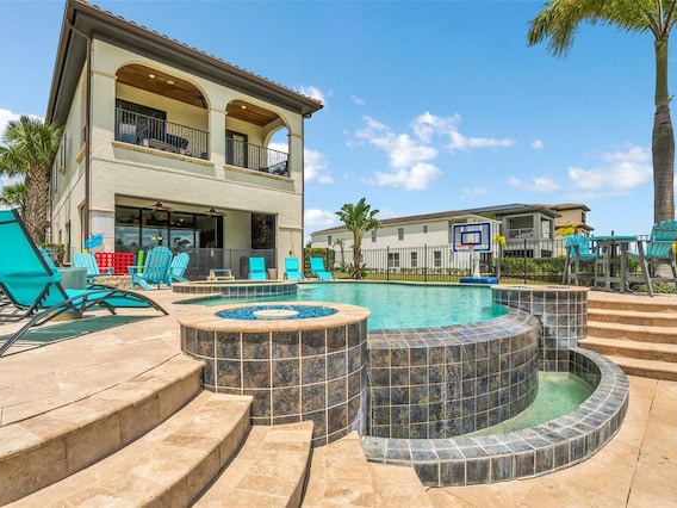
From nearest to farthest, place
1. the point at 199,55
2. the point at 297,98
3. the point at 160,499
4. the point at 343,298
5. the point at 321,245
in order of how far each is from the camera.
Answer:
1. the point at 160,499
2. the point at 343,298
3. the point at 199,55
4. the point at 297,98
5. the point at 321,245

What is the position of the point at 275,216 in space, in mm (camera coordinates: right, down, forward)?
(-2769, -1672, 15012)

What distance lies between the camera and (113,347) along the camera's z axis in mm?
3037

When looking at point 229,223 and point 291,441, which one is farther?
point 229,223

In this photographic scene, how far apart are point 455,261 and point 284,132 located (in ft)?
55.6

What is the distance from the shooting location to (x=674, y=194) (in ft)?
29.9

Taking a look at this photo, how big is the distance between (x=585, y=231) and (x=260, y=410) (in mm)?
46514

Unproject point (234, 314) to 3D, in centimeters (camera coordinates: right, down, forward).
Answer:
(-101, 58, 328)

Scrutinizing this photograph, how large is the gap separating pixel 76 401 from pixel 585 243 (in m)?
10.4

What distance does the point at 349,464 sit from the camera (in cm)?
214

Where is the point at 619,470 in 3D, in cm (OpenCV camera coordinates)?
(204, 157, 241)

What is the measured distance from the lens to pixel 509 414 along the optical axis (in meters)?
3.64

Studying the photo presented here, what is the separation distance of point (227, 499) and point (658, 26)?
13977mm

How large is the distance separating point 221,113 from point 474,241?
35.8ft

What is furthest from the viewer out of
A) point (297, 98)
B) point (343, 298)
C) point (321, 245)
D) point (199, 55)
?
point (321, 245)

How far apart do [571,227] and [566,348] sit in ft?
107

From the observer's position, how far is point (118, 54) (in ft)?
35.1

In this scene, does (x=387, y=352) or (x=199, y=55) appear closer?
(x=387, y=352)

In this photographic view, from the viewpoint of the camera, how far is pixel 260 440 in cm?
215

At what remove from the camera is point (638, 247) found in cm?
693

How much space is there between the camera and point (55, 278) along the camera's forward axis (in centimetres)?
338

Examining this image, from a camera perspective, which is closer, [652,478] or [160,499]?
[160,499]

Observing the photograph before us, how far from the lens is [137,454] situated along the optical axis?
1.65 m
